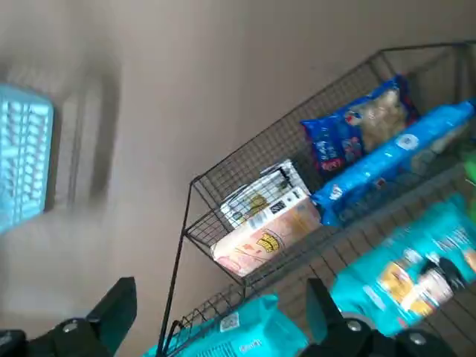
Projected onto the approach axis, the distance from the fingertips to the teal snack bag at (400, 282) comes to 4.0 cm.
To reach the teal snack bag at (400, 282), the hand has to go right.
Seen from the hand camera, aiming at the teal snack bag at (400, 282) calls for a shift down.
The lateral shift required before the jaws line up with the teal chip bag at (256, 330) is 2.2 cm right.
In the gripper frame, the vertical correction needed to align with the teal chip bag at (256, 330) is 6.4 cm down.
Projected onto the approach axis, the distance from the fingertips to the teal chip bag at (256, 330) comes to 5.0 cm.
